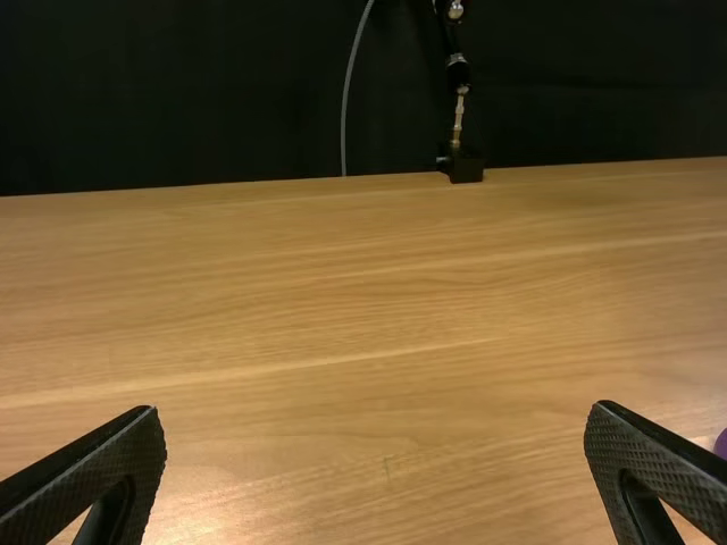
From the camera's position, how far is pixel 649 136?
0.780m

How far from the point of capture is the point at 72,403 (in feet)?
0.904

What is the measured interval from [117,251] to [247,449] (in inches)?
10.93

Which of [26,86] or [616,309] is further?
[26,86]

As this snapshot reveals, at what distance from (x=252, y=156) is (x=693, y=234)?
56.8 centimetres

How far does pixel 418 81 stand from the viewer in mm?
641

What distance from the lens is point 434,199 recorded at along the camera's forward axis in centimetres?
55.2

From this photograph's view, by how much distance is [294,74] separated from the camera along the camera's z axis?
1.988ft

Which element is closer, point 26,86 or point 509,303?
point 509,303

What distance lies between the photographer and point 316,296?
37.6cm

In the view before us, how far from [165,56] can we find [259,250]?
1.051 ft

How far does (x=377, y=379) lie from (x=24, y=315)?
28.3 cm

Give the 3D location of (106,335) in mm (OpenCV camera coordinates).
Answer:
(-195, 49, 329)

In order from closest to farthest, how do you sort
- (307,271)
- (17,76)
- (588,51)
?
(307,271) → (17,76) → (588,51)

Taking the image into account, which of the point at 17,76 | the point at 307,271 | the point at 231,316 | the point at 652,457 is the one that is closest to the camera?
the point at 652,457

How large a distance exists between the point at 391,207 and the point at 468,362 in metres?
0.260

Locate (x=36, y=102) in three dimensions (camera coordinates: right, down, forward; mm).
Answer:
(-417, -212, 555)

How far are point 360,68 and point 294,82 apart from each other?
94mm

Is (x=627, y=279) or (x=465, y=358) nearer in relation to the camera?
(x=465, y=358)

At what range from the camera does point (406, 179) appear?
0.606 meters

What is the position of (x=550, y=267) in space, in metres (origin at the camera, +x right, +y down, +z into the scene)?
(0.176, -0.003, 0.425)

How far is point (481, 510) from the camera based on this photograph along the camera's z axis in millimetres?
224

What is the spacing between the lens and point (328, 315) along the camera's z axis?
357 millimetres
